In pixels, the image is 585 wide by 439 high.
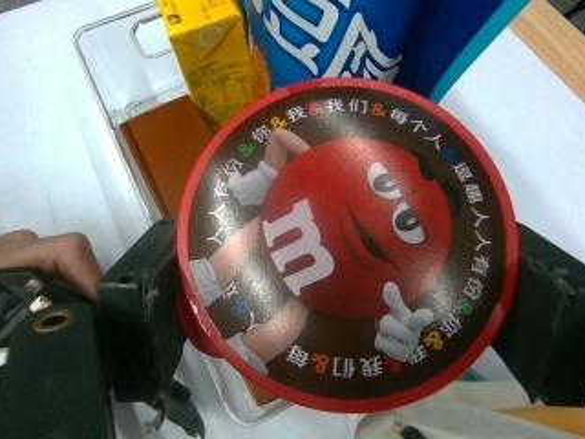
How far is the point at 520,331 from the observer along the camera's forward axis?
7.6cm

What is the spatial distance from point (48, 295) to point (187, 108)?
13.5 centimetres

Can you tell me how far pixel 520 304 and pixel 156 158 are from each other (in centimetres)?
21.1

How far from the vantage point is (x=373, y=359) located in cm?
7.2

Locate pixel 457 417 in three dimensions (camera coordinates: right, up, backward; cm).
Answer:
(6.5, -7.8, -15.5)

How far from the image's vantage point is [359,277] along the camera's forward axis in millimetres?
76

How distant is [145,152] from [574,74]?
37.7 centimetres

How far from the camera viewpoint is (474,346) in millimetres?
73

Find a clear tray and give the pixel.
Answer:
(105, 55)

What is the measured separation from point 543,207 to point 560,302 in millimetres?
265

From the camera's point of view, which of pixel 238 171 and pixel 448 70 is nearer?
pixel 238 171

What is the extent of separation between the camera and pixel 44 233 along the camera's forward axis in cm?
28.5

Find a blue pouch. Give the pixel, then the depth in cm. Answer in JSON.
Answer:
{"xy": [337, 35], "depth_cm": 14.7}

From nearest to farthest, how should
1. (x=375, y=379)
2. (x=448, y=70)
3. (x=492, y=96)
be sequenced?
(x=375, y=379) → (x=448, y=70) → (x=492, y=96)

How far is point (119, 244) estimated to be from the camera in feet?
0.922

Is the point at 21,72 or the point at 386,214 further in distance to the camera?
the point at 21,72

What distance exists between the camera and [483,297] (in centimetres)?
7.5

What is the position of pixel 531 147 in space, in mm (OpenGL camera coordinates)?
(186, 56, -308)

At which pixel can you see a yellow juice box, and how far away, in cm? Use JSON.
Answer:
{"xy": [214, 55], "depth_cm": 22.9}

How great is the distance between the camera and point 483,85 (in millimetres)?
331
